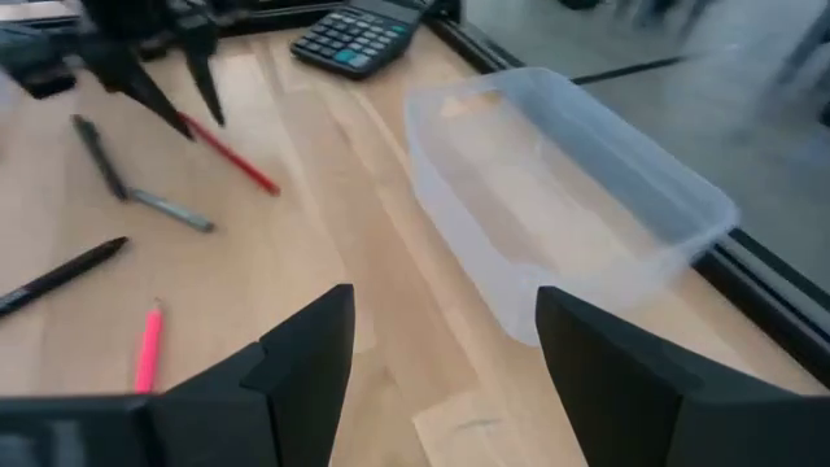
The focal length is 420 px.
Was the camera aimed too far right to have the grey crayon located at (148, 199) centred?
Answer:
yes
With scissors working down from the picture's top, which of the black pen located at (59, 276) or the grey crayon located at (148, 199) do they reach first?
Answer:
the grey crayon
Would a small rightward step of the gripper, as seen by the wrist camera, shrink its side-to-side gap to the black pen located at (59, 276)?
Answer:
no
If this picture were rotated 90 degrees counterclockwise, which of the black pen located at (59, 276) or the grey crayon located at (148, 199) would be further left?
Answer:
the grey crayon
